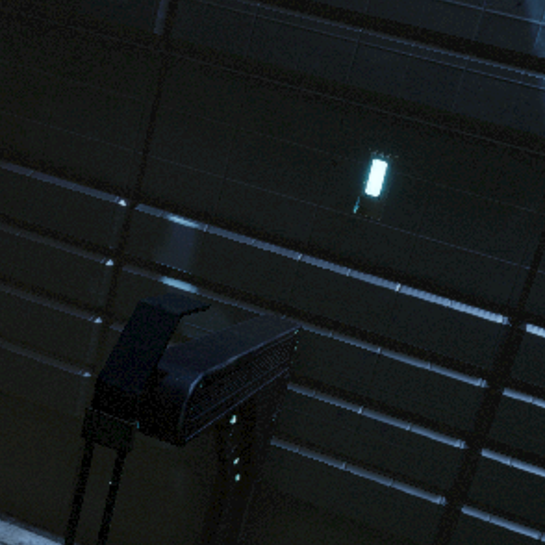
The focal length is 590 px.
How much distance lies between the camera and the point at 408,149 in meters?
8.33

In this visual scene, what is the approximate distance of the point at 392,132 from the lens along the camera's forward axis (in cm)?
839

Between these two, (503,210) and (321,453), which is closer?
(503,210)

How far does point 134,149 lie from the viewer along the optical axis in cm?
966

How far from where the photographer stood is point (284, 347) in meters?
8.18

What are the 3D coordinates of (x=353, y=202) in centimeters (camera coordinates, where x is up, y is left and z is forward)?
(97, -122, 861)

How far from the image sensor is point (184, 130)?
9390 millimetres

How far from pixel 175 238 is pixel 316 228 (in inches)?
84.2

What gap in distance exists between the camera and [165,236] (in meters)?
9.34

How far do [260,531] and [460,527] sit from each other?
321cm

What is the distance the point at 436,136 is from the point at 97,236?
532 centimetres

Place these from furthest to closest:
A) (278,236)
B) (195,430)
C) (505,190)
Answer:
(278,236), (505,190), (195,430)

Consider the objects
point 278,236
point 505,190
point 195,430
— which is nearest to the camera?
point 195,430

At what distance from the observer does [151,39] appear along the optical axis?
9.37 metres

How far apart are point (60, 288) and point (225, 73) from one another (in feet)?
13.8

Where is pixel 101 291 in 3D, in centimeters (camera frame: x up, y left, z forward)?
(-36, 259, 975)

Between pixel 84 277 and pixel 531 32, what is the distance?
734 centimetres

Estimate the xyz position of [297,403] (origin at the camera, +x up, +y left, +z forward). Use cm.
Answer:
(-199, -42, 879)

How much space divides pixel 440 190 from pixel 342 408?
346 cm

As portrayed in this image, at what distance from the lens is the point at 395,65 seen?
8133 millimetres

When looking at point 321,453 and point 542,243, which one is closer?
point 542,243

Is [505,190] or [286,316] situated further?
[286,316]

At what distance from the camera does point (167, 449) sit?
952 cm
